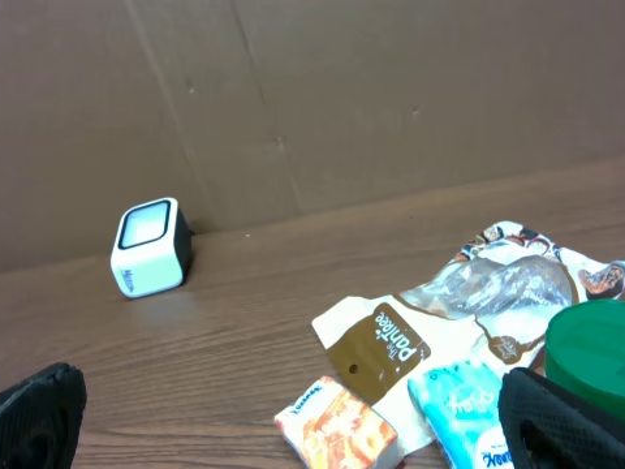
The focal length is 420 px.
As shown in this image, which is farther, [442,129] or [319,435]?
[442,129]

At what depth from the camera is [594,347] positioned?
0.20 m

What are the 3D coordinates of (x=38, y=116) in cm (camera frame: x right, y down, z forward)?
(-44.4, -19.1, 66.4)

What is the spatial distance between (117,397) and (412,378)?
28.0cm

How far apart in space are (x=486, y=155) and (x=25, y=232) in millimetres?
834

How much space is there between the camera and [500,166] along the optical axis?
1.897 ft

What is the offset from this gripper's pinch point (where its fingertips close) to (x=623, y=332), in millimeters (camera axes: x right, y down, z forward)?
(151, 12, 109)

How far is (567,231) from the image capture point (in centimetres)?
42.9

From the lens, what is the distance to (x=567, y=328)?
0.21m

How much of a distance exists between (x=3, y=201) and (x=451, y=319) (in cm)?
83.0

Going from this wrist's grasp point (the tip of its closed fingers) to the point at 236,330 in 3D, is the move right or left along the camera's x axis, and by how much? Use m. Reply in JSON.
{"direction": "left", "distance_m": 0.076}

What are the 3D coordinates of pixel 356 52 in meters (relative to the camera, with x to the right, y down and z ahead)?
(0.055, -0.231, 0.538)

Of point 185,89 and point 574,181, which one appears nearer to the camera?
point 574,181

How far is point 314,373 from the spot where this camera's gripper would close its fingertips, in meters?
0.27

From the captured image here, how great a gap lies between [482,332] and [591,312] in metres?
0.10

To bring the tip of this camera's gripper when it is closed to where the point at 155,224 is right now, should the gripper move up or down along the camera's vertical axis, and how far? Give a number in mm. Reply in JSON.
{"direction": "up", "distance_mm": 48}

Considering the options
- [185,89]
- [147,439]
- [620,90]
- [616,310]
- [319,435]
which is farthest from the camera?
[185,89]

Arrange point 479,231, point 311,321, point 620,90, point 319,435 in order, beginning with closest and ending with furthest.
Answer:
1. point 319,435
2. point 311,321
3. point 479,231
4. point 620,90

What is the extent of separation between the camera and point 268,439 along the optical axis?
0.31m

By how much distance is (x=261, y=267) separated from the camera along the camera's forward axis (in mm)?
539

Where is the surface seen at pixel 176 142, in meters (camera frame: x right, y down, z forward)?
(-0.210, -0.141, 0.644)

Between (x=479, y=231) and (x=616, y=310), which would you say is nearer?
(x=616, y=310)

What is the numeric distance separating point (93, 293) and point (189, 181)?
0.729 ft

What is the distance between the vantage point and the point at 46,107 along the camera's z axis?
0.65 meters

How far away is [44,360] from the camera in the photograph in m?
0.48

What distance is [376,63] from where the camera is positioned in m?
0.54

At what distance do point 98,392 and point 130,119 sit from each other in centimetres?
41.1
